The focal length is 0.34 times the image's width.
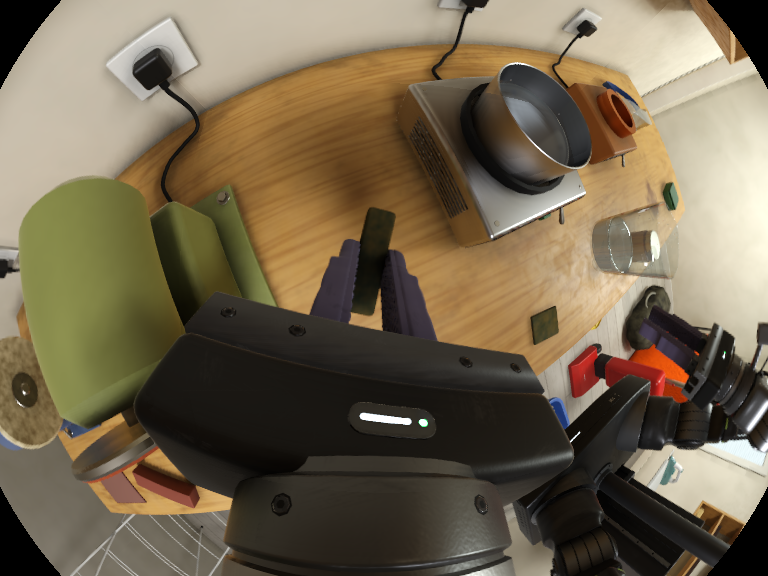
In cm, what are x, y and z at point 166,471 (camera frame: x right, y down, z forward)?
(-36.6, 30.9, 24.9)

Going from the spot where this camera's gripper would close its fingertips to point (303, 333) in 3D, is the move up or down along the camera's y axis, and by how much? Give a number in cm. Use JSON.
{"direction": "down", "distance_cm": 3.2}

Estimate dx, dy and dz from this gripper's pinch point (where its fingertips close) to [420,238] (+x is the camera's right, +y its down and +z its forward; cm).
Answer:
(5.3, -3.9, 11.9)

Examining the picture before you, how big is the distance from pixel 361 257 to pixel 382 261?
1.5cm

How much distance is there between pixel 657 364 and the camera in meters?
1.23

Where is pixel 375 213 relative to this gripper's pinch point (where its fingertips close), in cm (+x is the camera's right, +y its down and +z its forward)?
(0.4, -3.2, -0.9)

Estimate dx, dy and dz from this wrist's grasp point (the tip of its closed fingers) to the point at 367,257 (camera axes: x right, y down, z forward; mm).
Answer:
(-1, -1, -9)

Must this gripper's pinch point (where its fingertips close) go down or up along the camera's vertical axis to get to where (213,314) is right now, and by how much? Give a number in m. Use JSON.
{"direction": "down", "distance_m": 0.027}

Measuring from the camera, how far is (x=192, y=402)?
37 mm

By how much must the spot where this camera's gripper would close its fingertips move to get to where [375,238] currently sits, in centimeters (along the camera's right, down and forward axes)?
(0.4, -1.4, -0.8)

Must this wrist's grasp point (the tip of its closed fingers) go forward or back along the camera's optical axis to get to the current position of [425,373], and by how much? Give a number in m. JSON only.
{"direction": "back", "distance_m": 0.118}

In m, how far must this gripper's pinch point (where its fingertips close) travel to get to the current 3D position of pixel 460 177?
0.13

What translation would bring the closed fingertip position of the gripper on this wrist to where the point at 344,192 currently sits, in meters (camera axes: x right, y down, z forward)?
(-0.036, -0.091, 0.103)

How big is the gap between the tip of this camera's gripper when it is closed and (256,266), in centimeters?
15.4

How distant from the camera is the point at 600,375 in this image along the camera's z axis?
1307 mm

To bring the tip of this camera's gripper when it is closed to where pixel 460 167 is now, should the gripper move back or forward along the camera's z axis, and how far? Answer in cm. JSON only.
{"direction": "forward", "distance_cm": 4.1}

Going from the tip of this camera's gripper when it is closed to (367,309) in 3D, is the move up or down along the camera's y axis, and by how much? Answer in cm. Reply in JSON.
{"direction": "down", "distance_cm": 3.4}

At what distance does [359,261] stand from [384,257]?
0.057 ft

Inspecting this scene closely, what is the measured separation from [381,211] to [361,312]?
7.1 cm

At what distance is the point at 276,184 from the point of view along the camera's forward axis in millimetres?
274
